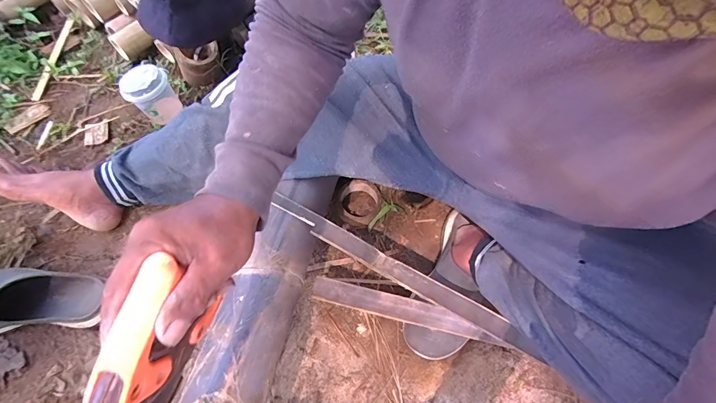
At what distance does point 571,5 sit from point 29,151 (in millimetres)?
986

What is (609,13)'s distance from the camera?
0.138 metres

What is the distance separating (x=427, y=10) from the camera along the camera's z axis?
0.224 metres

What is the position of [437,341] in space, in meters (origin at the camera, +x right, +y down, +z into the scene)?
(0.123, 0.217, 0.547)

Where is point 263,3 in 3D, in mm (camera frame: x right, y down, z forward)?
(-91, -191, 340)

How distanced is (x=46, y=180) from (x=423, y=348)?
68.0 centimetres

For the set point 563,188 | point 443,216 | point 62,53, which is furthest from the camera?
point 62,53

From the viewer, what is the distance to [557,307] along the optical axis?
36.0cm

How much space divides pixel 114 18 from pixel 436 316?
941mm

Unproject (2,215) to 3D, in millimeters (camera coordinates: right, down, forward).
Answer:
(-689, 26, 684)

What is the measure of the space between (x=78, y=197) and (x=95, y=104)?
294 mm

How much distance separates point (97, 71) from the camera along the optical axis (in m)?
0.825

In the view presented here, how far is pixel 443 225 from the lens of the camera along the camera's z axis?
26.23 inches

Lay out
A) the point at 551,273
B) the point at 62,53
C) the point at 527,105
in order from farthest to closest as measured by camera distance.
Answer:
1. the point at 62,53
2. the point at 551,273
3. the point at 527,105

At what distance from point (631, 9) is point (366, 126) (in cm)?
37.2

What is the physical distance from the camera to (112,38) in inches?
30.25

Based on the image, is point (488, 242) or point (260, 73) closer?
point (260, 73)

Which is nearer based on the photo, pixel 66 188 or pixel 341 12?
pixel 341 12

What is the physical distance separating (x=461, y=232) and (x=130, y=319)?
0.497m

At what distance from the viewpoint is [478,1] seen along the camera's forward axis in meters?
0.197

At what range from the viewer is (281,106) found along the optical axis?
0.321 m

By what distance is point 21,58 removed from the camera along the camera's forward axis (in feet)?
2.668
